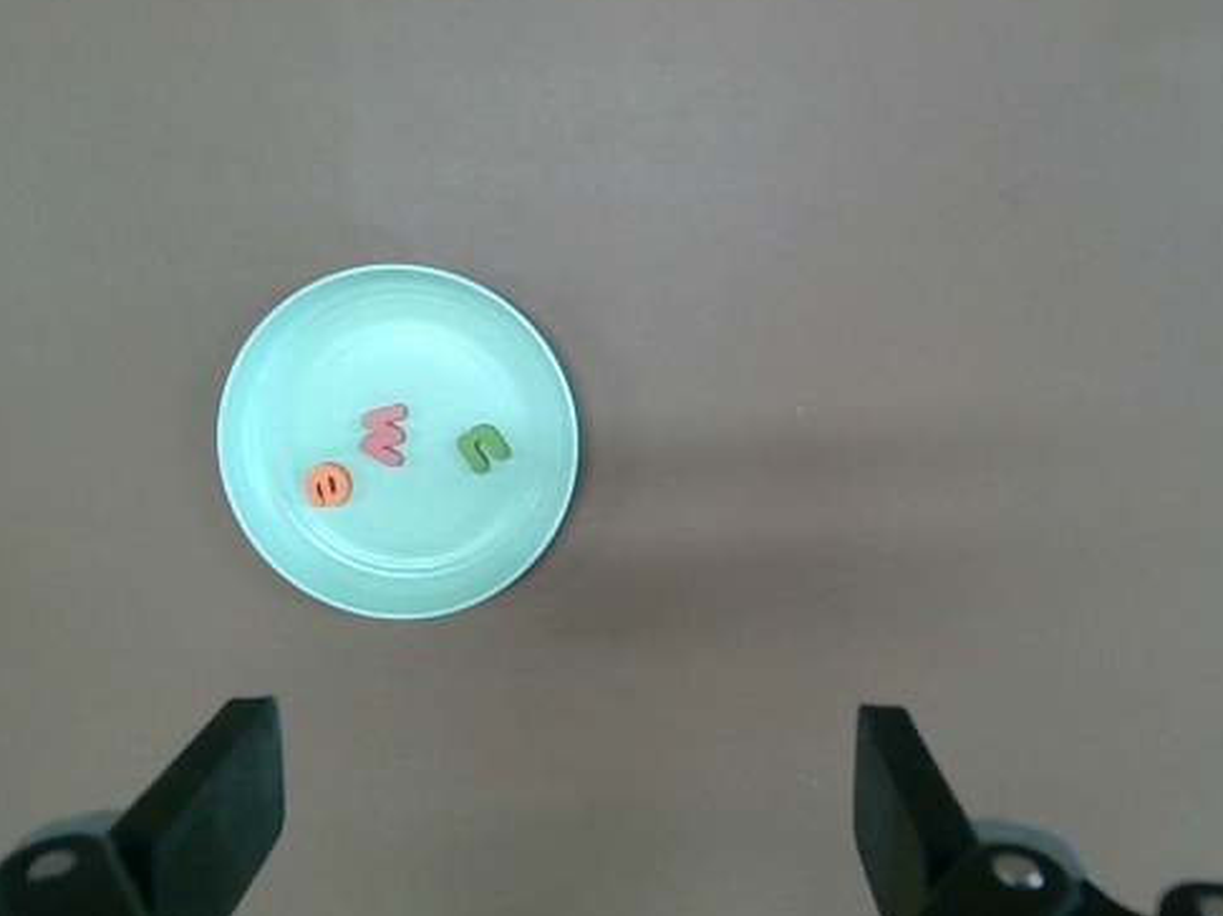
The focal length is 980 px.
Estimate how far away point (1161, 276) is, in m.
0.55
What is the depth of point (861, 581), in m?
0.57
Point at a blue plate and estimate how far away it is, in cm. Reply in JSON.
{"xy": [397, 442], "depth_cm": 55.2}
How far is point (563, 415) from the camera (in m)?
0.54
